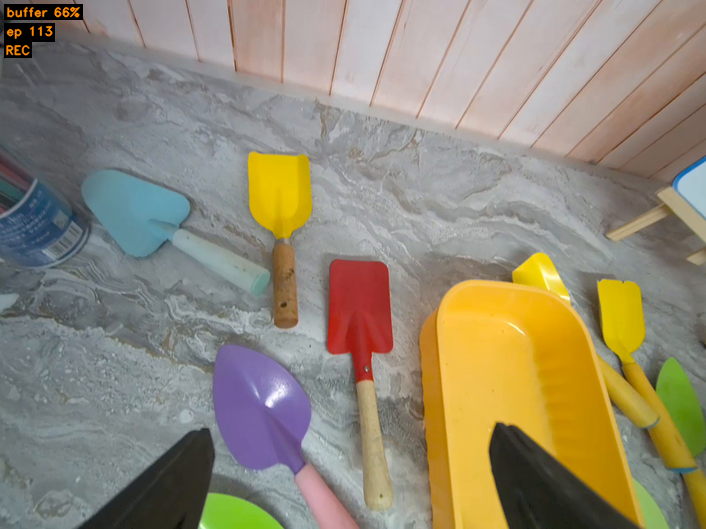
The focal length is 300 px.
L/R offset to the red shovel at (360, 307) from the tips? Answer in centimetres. Right by 0.9 cm
